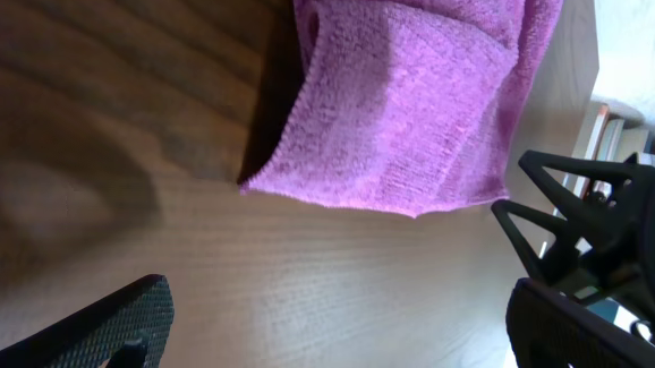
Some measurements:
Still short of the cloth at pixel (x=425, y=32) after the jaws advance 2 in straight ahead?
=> yes
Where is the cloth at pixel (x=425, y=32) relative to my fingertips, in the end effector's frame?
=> right: 1.5 in, up: 2.1 in and forward: 3.6 in
